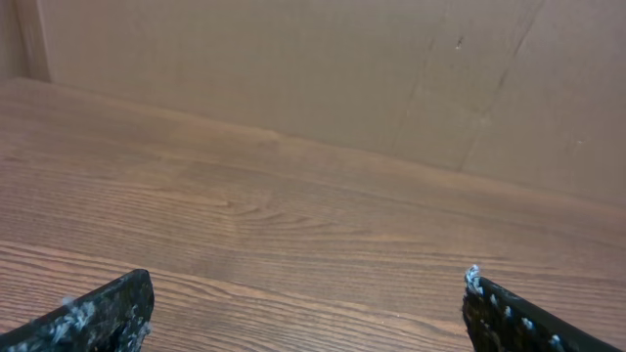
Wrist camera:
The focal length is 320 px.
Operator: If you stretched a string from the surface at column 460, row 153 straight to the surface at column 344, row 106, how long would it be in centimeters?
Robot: about 24.9 centimetres
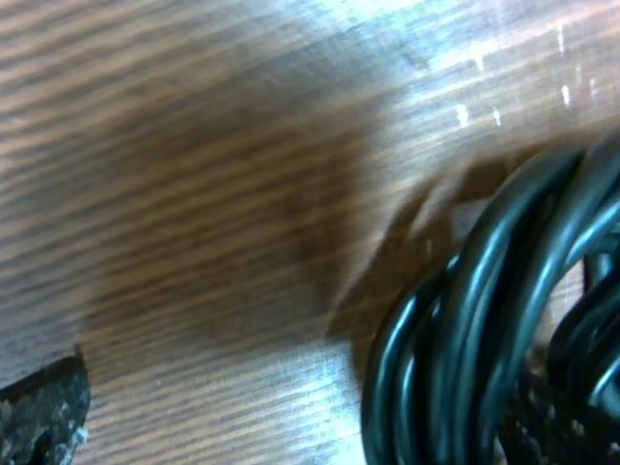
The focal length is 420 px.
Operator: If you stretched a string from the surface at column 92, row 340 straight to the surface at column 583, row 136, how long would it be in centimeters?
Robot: about 11.2 centimetres
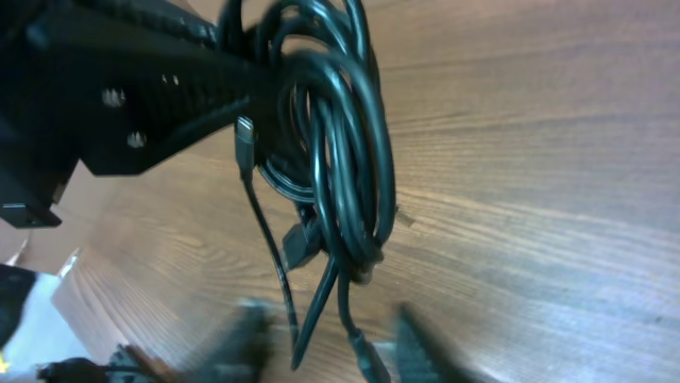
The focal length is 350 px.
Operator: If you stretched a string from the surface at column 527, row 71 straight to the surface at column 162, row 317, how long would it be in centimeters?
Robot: about 65.6 centimetres
